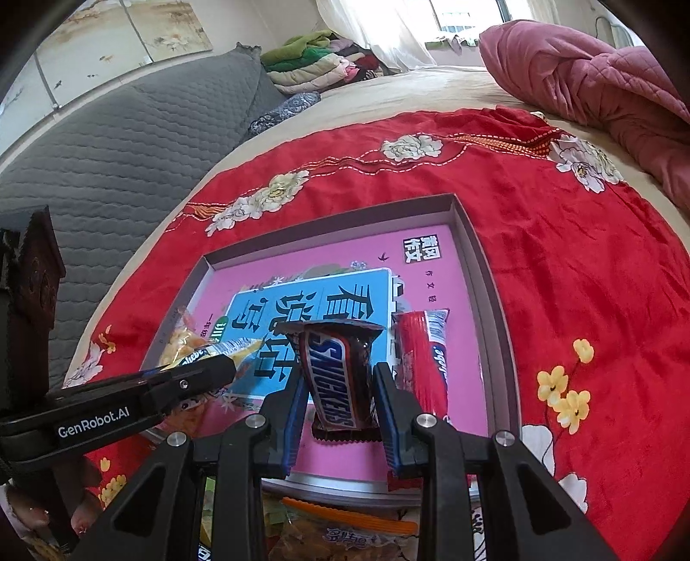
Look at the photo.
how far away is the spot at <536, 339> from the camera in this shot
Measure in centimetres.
Roughly 13.2 cm
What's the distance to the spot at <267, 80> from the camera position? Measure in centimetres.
Roughly 117.8 cm
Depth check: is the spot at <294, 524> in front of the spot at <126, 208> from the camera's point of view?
Yes
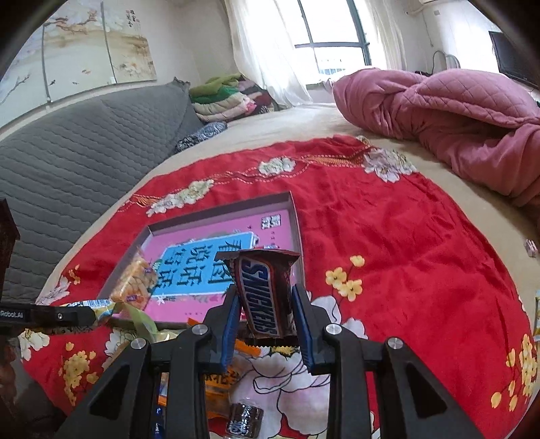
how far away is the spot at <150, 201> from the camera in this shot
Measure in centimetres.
Roughly 55.4 cm
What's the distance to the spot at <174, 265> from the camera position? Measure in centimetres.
Roughly 30.0 cm
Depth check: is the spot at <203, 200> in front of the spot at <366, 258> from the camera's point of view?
No
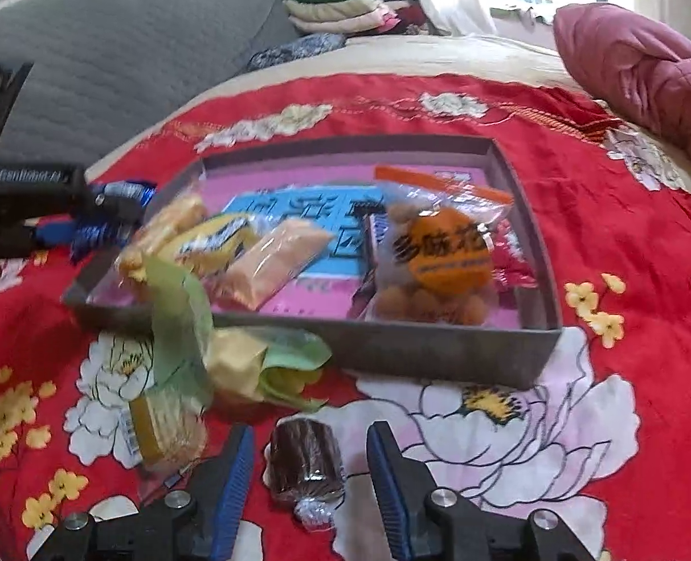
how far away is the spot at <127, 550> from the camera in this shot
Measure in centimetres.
Roughly 4.8 cm
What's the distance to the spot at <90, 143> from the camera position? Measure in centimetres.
Roughly 61.2 cm
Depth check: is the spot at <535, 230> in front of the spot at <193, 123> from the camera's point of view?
Yes
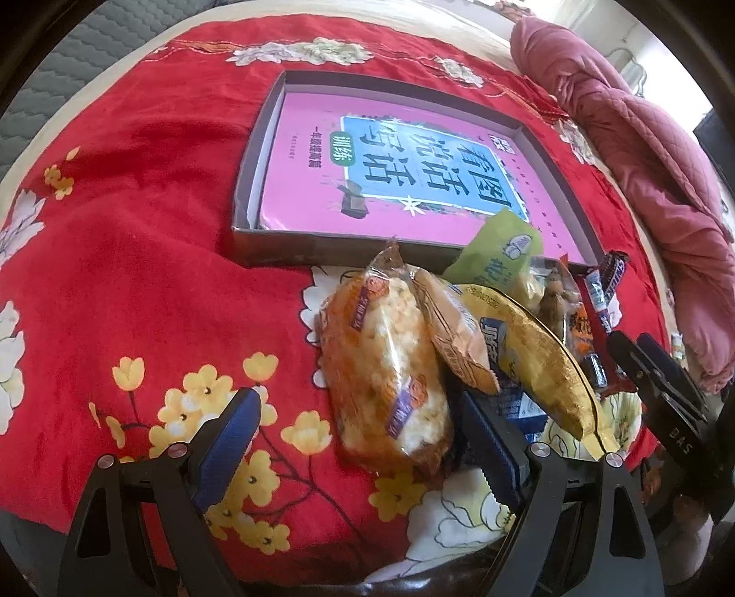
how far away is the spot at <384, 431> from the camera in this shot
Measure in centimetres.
Roughly 9.9 cm
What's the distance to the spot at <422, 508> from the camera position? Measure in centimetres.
Roughly 11.7 cm
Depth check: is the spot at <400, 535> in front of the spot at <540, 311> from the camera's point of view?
Yes
